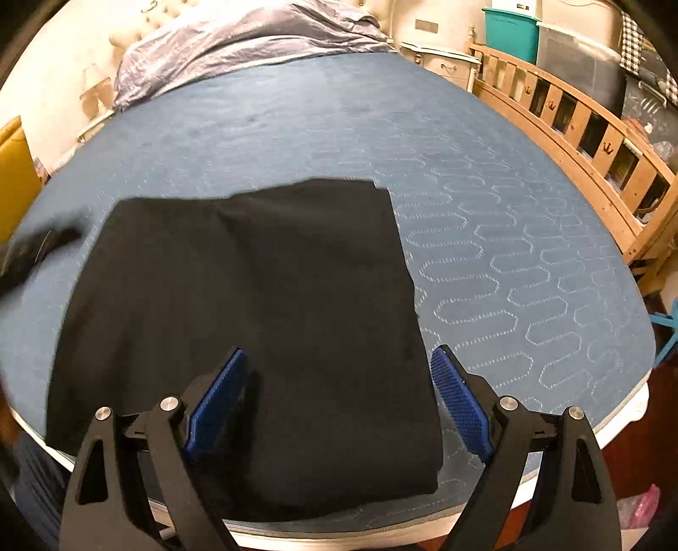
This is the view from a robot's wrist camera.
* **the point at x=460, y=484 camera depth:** 107 millimetres
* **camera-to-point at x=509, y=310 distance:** 170 millimetres
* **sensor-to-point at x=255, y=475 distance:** 97 millimetres
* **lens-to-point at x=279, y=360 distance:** 132 millimetres
